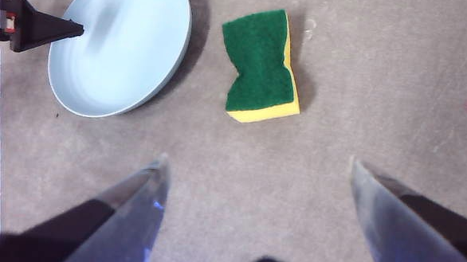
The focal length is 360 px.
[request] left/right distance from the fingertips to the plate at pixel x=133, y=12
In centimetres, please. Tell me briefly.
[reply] Best guess: 16.0 cm left.
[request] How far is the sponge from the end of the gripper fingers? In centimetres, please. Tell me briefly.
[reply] approx 19.4 cm
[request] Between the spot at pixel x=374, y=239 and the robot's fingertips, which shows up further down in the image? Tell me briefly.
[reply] In the image, the spot at pixel x=374, y=239 appears further down.
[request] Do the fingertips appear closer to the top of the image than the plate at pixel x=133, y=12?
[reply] No.
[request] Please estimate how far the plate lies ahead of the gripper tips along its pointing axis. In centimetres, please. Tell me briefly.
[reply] Approx. 34.6 cm.
